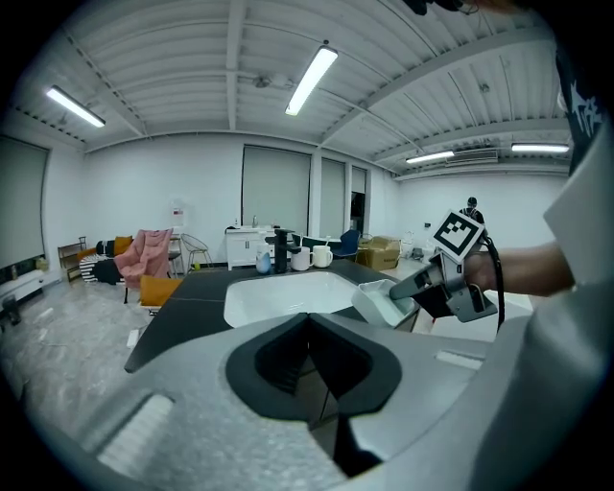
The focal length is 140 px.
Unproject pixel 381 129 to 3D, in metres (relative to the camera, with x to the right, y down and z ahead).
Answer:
(1.534, -2.394, 2.338)

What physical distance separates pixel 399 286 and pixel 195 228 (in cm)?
315.4

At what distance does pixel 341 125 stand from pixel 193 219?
3318mm

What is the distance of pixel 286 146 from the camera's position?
289.6 centimetres

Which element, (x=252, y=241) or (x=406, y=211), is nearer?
(x=252, y=241)

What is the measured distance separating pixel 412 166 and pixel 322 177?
3143 mm

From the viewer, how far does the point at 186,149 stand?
202.5 centimetres

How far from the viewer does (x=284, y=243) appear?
0.594 m

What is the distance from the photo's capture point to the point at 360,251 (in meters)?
2.747

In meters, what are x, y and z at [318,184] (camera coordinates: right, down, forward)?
(0.256, -1.454, 3.316)

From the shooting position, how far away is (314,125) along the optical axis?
2.478 metres

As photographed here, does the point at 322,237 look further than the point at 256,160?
Yes

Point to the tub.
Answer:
(382, 302)

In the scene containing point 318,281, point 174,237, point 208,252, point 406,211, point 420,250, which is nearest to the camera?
point 318,281

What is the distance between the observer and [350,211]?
3.804 metres

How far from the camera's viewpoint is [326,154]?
3279 millimetres

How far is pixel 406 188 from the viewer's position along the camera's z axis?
4249mm

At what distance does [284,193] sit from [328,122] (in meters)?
1.769
